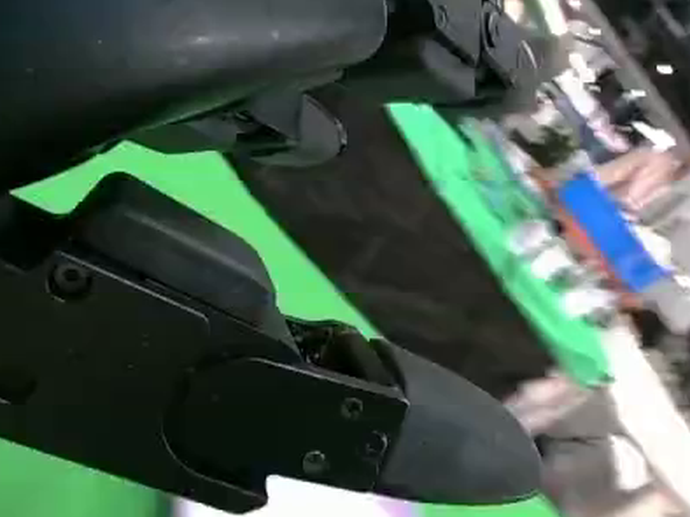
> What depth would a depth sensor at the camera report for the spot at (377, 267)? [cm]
~113.6 centimetres.
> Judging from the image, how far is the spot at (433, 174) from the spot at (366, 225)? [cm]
~13.6 centimetres.
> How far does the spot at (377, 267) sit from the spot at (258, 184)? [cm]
~23.4 centimetres.
